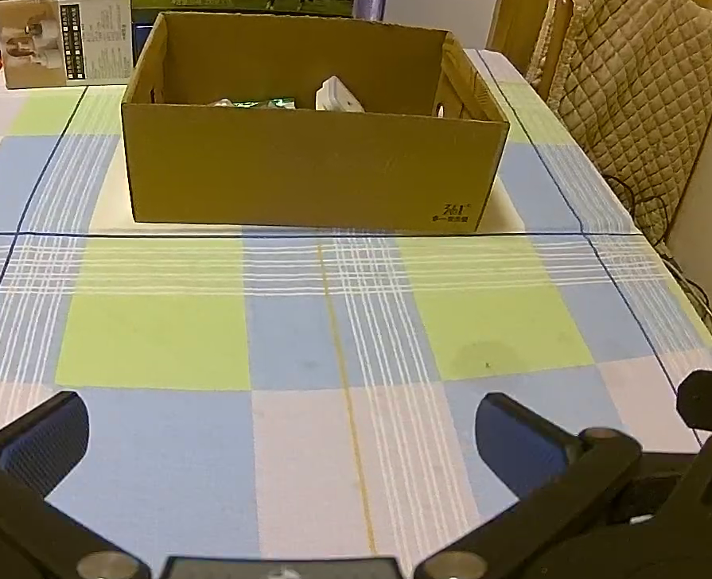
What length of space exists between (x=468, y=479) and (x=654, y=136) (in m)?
0.877

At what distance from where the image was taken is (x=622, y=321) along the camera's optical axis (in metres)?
0.523

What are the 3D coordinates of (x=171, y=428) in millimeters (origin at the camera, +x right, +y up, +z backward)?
(-123, -96, -383)

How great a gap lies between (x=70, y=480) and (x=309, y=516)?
0.155m

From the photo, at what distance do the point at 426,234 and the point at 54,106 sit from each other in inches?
18.58

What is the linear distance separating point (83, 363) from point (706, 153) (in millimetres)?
1152

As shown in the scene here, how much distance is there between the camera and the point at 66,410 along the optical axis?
11.4 centimetres

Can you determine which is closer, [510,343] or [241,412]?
[241,412]

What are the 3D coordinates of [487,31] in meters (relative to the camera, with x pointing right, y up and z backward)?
(0.232, 0.431, -0.923)

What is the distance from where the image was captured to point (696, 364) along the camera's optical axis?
1.617 ft

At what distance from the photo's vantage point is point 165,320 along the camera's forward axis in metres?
0.448

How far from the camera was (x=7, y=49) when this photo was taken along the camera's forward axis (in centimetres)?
60.4

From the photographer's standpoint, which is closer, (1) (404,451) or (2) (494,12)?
(1) (404,451)

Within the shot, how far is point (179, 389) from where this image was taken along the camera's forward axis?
406 millimetres

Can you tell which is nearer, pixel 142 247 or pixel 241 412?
pixel 241 412

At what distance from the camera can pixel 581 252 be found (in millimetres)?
587

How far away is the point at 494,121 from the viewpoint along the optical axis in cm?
48.5
